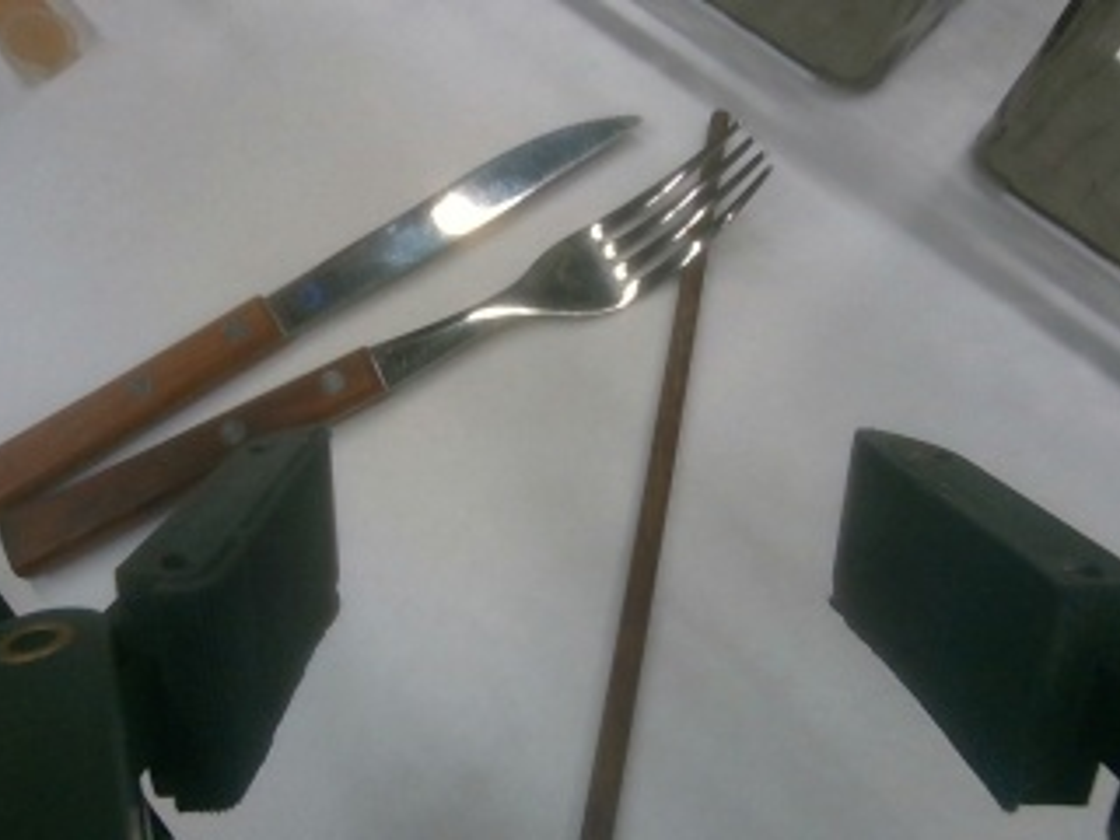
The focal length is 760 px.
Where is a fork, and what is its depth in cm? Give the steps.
Location: (614, 260)
Endpoints: (19, 570), (767, 167)
Size in the image = sqrt((767 - 19)^2 + (570 - 167)^2) = 850 px
Real size ≈ 21.0 cm
Depth = focal length * real size / size in the image = 760 * 21.0 / 850 = 18.8 cm
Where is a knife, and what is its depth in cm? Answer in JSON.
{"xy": [253, 330], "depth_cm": 19.0}
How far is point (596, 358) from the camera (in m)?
0.187
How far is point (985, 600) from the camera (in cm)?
7.4
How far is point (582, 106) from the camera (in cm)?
20.8
